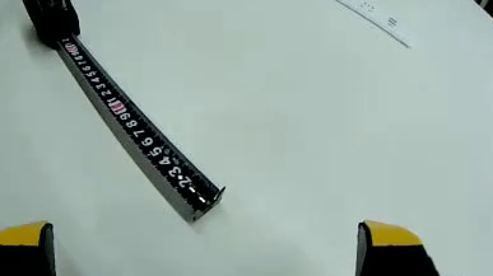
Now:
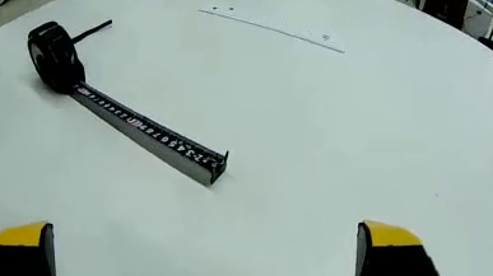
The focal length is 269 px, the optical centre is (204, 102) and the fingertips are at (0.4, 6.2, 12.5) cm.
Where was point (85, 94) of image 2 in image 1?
[71, 52]
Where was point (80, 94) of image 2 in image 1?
[67, 51]
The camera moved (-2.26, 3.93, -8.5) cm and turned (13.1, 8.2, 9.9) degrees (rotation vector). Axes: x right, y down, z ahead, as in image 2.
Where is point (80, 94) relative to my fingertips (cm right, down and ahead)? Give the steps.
Same point in image 1: (67, 51)
Lens distortion: too large to triangulate
Depth by eye ≈ 31.3 cm
Right of the camera ≈ -15.5 cm
Down from the camera ≈ -0.9 cm
Offset = (right, down, depth) − fingertips = (-15.5, -0.9, 31.3) − (0.4, 6.2, 12.5) = (-15.9, -7.1, 18.8) cm
If I closed now, would that point be between the fingertips? no
